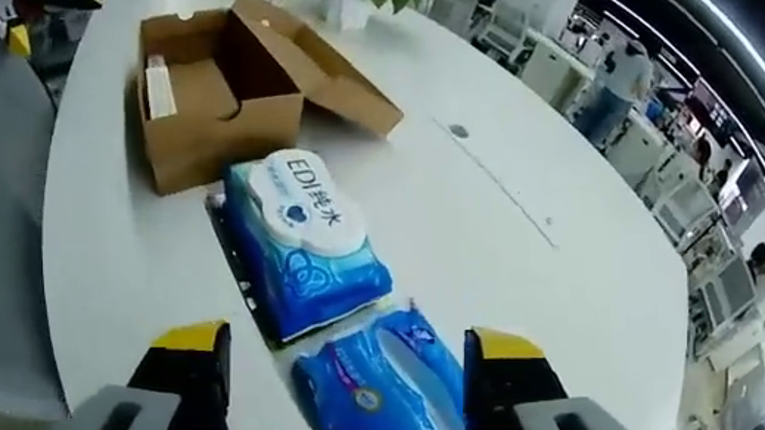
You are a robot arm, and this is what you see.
What should the robot do to move the box located at (246, 62) to where the blue pack located at (298, 231) is? Give the distances along the camera's left/right, up/down and forward/back.
right by 10.3 cm, down by 19.6 cm, back by 17.9 cm

Is the gripper opening of 20 cm wide enough to fit around the blue pack located at (298, 231)?
yep

